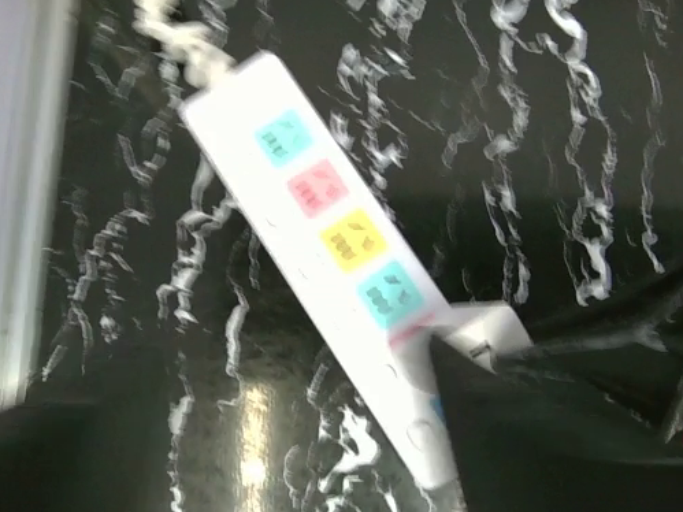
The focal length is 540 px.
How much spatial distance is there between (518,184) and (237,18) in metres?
0.242

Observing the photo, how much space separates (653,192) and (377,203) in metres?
0.197

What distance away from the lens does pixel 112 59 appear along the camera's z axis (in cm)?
40.1

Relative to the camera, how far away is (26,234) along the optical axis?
0.380m

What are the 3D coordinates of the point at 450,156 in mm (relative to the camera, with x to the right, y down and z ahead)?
(78, -71, 389)

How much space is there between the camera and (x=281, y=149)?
358 mm

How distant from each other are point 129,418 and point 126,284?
0.313 m

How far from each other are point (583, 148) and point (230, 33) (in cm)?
27.2

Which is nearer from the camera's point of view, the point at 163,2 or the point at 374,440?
the point at 374,440

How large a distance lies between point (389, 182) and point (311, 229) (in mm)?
73

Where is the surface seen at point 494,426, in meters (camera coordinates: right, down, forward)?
(0.023, 0.025, 0.080)

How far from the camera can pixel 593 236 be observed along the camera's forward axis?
38.0 centimetres

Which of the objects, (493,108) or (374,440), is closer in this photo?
(374,440)

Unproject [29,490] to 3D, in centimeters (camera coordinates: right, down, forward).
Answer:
(-3.4, 2.5, 5.4)

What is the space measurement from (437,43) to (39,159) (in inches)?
12.24

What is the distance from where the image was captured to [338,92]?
396 mm

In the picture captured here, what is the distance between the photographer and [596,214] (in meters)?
0.382

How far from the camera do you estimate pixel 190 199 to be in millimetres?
384

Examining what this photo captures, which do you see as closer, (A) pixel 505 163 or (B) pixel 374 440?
(B) pixel 374 440

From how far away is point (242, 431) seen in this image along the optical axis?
1.182 feet

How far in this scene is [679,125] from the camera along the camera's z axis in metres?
0.392
